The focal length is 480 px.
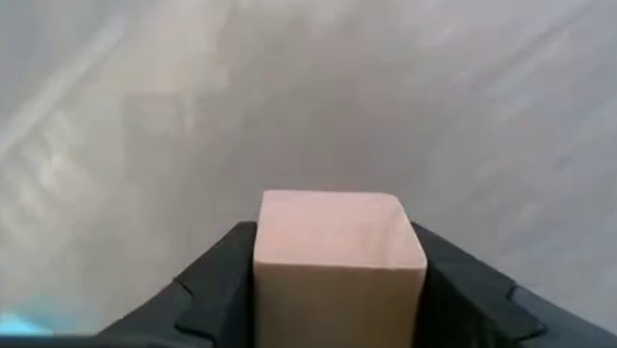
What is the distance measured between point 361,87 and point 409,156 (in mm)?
28

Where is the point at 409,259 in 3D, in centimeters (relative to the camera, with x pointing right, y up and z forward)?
(1.7, -1.5, 8.3)

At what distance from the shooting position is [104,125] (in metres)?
0.144

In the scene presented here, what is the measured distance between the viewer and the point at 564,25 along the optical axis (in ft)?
0.499

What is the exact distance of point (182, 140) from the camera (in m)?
0.148

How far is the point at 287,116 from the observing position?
0.150 metres

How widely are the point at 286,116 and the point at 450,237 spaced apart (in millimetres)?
69

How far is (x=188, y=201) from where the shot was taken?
0.503 feet

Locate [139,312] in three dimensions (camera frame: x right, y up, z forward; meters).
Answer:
(-0.024, -0.019, 0.065)

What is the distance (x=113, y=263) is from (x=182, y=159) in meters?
0.044

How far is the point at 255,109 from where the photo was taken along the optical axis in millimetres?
148

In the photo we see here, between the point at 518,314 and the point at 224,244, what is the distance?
5.1 cm

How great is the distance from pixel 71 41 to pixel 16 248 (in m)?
0.071

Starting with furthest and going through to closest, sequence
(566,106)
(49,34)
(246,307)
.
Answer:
(566,106) > (49,34) > (246,307)

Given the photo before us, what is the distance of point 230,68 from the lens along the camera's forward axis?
14.4 cm

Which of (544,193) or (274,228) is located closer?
(274,228)

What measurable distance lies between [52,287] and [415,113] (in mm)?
135

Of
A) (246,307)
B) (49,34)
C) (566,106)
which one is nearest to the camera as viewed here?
(246,307)

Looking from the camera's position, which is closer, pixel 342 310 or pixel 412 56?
pixel 342 310

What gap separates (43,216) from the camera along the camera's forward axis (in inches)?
5.88

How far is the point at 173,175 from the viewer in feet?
0.494

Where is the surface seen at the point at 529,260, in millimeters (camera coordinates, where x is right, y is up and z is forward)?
(76, -30, 171)

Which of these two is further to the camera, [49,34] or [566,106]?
[566,106]
